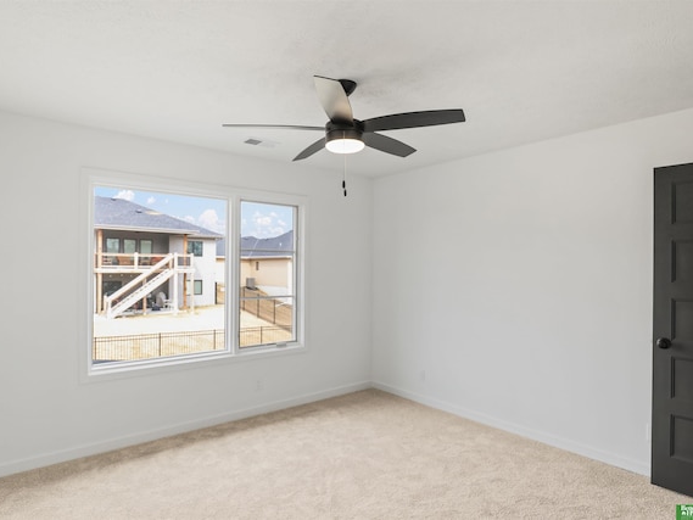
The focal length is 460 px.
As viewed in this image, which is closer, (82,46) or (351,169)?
(82,46)

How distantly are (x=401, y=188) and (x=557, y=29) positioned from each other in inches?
123

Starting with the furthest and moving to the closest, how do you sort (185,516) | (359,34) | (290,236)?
1. (290,236)
2. (185,516)
3. (359,34)

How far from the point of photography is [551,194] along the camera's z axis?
153 inches

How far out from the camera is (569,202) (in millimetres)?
3768

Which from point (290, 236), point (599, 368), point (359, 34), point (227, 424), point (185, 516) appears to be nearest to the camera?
point (359, 34)

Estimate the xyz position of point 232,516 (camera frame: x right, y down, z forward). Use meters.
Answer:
(-0.68, 1.53, 2.72)

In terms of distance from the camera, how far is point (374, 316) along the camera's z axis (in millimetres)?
5560

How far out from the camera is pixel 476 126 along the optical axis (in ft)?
11.7

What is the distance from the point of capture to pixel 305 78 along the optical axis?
8.79 feet

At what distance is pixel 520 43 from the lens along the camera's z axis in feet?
7.41

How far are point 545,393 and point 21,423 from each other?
410cm

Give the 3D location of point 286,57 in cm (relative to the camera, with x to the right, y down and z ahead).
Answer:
(-32, -107, 242)

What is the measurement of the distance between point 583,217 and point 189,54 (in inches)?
122

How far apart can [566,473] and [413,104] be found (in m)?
2.85

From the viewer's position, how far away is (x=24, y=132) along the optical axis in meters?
3.31

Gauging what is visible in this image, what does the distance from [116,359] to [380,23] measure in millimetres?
3381

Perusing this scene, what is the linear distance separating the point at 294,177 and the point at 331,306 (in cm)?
150

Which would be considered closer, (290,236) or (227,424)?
(227,424)

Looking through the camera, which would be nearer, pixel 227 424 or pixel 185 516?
pixel 185 516

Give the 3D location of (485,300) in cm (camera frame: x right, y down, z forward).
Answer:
(133, 39, 439)

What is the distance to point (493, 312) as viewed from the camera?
4322mm

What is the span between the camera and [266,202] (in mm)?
4758
